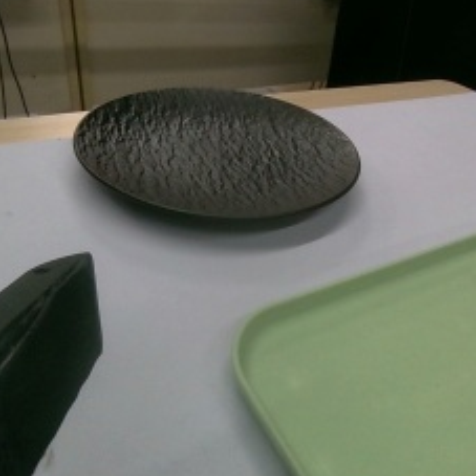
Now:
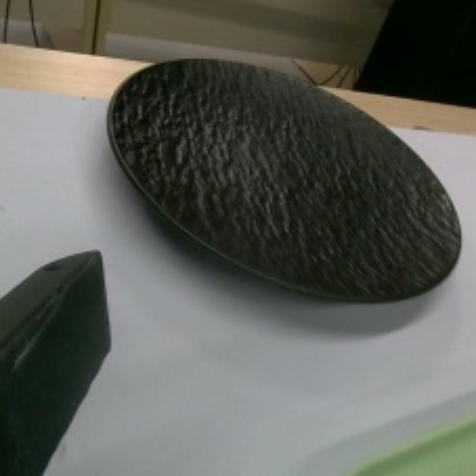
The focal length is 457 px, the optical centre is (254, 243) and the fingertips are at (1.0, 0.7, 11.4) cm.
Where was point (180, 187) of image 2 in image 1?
[133, 176]
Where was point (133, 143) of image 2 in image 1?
[94, 155]
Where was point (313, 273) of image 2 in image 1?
[235, 211]
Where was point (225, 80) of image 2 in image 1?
[165, 103]
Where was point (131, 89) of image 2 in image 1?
[89, 121]
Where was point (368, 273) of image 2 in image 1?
[279, 205]
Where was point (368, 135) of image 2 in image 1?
[287, 117]
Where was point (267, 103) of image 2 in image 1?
[201, 112]
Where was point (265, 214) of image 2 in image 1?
[200, 183]
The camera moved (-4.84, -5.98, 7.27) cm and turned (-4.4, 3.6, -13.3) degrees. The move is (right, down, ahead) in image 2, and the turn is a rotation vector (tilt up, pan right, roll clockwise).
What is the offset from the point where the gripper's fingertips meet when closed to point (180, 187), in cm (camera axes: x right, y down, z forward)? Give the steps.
In image 1: (133, 176)
Lens distortion: small
With the camera's turn undone = (133, 176) rotated by (4.4, -3.6, 13.3) degrees = (123, 108)
Parallax in y = 108 − 187 = -79 px
Pixels from centre = 108 − 243 = -135 px
Depth = (focal length × move down − pixels from centre × move ahead) / parallax = (457 × (-5.98) − (-135) × 7.27) / (-79) = (-2732.86 − (-981.45)) / (-79) = -1751.41 / (-79) = 22.2 cm
Right of the camera = (x − centre x) × depth / focal length = (180 − 254) × 22.2 / 457 = -3.6 cm
Down from the camera = (y − centre y) × depth / focal length = (187 − 243) × 22.2 / 457 = -2.7 cm
Offset = (right, down, depth) − fingertips = (-3.6, -2.7, 22.2) − (1.0, 0.7, 11.4) = (-4.6, -3.4, 10.8) cm
Between the fingers? no
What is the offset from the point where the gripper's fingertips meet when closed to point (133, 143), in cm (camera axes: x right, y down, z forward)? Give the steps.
In image 1: (94, 155)
Lens distortion: small
With the camera's turn undone = (94, 155) rotated by (4.4, -3.6, 13.3) degrees = (88, 76)
Parallax in y = 76 − 143 = -67 px
Pixels from centre = 76 − 243 = -167 px
Depth = (focal length × move down − pixels from centre × move ahead) / parallax = (457 × (-5.98) − (-167) × 7.27) / (-67) = (-2732.86 − (-1214.09)) / (-67) = -1518.77 / (-67) = 22.7 cm
Right of the camera = (x − centre x) × depth / focal length = (133 − 254) × 22.7 / 457 = -6.0 cm
Down from the camera = (y − centre y) × depth / focal length = (143 − 243) × 22.7 / 457 = -5.0 cm
Offset = (right, down, depth) − fingertips = (-6.0, -5.0, 22.7) − (1.0, 0.7, 11.4) = (-7.0, -5.7, 11.3) cm
Between the fingers? no
